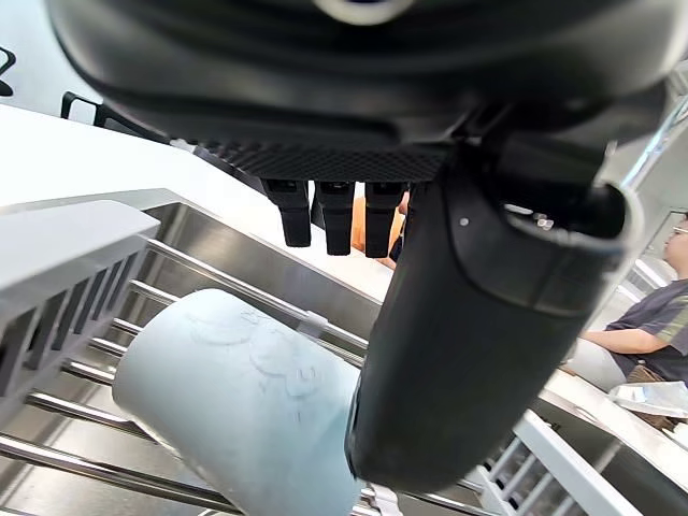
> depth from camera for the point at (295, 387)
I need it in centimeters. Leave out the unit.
12.6
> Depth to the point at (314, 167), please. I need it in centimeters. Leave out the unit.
8.1
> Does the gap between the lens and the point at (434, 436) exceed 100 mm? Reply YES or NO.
NO.
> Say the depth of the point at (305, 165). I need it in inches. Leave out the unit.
3.2
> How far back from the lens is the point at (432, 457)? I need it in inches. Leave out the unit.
2.7
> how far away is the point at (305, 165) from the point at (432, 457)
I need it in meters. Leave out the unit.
0.073
